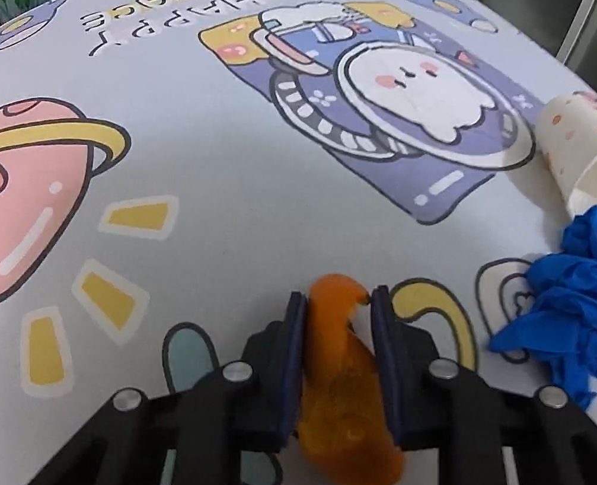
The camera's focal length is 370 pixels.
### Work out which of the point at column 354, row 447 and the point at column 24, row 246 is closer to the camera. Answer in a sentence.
Between the point at column 354, row 447 and the point at column 24, row 246, the one more in the foreground is the point at column 354, row 447.

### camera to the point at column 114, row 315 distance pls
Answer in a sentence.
The depth of the point at column 114, row 315 is 12.8 cm.

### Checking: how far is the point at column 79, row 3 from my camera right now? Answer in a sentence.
In this image, the depth of the point at column 79, row 3 is roughly 30.1 cm.

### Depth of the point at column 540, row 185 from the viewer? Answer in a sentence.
Looking through the camera, the point at column 540, row 185 is about 20.0 cm away.

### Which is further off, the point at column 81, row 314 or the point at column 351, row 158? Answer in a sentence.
Between the point at column 81, row 314 and the point at column 351, row 158, the one lying at greater depth is the point at column 351, row 158.

